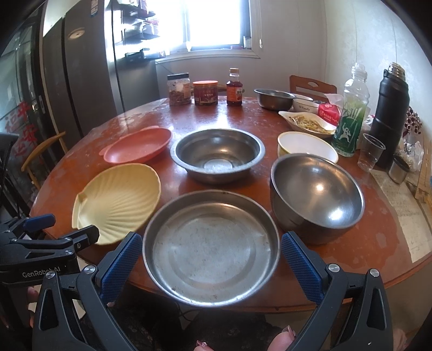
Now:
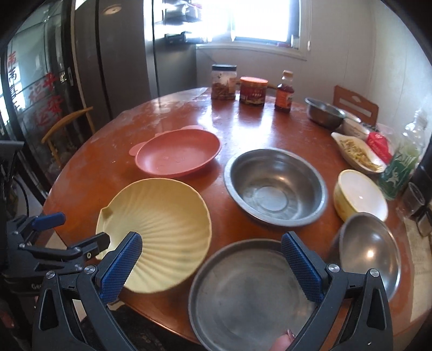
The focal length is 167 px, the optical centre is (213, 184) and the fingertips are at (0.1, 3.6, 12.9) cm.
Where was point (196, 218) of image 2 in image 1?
[152, 186]
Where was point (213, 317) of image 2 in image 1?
[170, 265]
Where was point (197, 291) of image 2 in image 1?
[153, 242]
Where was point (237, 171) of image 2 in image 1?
[184, 149]
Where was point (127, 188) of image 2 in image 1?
[98, 176]
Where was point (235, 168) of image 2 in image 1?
[181, 147]
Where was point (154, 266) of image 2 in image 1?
[120, 229]
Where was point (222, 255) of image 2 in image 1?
[171, 208]
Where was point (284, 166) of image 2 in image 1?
[223, 139]
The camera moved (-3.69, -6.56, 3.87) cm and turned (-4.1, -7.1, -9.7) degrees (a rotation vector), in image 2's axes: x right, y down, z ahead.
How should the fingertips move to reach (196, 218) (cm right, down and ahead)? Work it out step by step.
Same point in image 1: (152, 186)
Lens distortion: small
Corrected for the turn = (152, 186) rotated by (4.1, 7.1, 9.7) degrees = (176, 166)
Parallax in y = 166 - 218 = -52 px
Pixels from centre = 166 - 184 = -18 px
Depth = (focal length * move down - pixels from centre * move ahead) / parallax = (167 * (-6.56) - (-18) * 3.87) / (-52) = (-1095.52 - (-69.66)) / (-52) = -1025.86 / (-52) = 19.7 cm
Right of the camera = (x - centre x) * depth / focal length = (196 - 213) * 19.7 / 167 = -2.0 cm
Down from the camera = (y - centre y) * depth / focal length = (218 - 184) * 19.7 / 167 = 4.0 cm
From the fingertips = (right, down, depth) - fingertips = (-2.0, 4.0, 19.7) - (0.1, 3.6, 12.9) = (-2.1, 0.4, 6.8) cm
Between the fingers? no
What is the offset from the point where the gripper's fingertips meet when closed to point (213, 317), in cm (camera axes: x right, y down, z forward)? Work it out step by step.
Same point in image 1: (170, 265)
Lens distortion: too large to triangulate
Depth ~ 12.5 cm
Right of the camera ~ 0.0 cm
Down from the camera ~ 13.0 cm
From the fingertips = (right, down, depth) - fingertips = (0.0, 13.0, 12.5) - (0.1, 3.6, 12.9) = (-0.1, 9.4, -0.4) cm
Between the fingers? no
